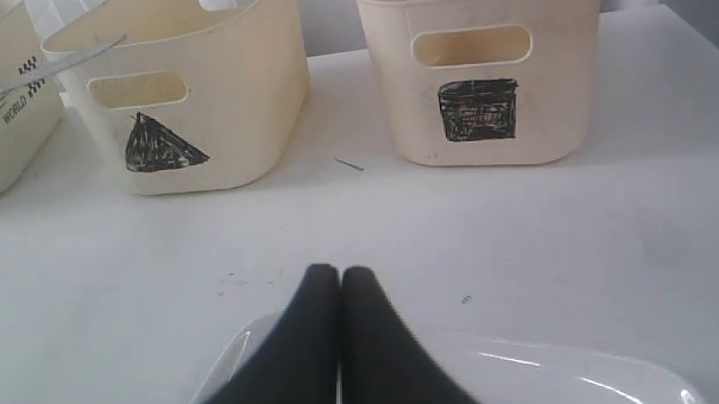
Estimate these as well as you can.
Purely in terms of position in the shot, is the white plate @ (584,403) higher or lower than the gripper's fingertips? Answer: lower
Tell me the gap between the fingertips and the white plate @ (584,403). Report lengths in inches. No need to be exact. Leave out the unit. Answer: 10
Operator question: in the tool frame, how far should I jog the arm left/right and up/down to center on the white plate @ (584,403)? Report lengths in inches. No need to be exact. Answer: right 5, down 6
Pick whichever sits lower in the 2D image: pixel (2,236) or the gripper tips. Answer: the gripper tips
